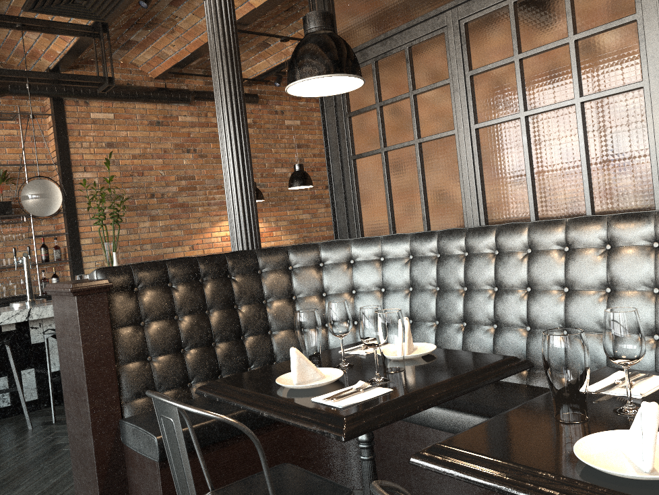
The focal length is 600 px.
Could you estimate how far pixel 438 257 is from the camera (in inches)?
123

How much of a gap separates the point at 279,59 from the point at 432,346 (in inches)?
240

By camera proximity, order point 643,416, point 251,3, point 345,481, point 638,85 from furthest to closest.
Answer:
point 251,3 → point 345,481 → point 638,85 → point 643,416

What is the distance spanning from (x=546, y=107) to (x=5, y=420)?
476cm

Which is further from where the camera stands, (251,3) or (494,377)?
(251,3)

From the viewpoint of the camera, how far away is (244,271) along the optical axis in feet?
11.0

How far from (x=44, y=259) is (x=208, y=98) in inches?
115

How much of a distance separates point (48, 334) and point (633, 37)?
458 centimetres

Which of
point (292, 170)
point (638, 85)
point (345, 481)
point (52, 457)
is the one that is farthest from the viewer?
point (292, 170)

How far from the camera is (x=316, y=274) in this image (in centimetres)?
344

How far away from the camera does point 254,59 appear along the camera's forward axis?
781cm

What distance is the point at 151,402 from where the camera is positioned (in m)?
2.89

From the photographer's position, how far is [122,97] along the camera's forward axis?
7268 mm

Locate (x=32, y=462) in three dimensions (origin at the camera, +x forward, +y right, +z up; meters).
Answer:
(3.84, -1.90, -1.37)

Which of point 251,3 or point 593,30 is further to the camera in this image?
point 251,3

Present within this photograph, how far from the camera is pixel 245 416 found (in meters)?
2.70

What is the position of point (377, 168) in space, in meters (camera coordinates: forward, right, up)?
(4.08, 0.32, 0.54)

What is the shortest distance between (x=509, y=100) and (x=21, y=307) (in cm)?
430

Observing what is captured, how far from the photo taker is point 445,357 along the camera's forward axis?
7.19 feet

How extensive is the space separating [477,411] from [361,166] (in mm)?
2264

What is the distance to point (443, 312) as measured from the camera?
304 cm

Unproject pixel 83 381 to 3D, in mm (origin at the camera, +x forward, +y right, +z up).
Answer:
(2736, -1124, -610)

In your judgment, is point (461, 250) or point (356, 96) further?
point (356, 96)
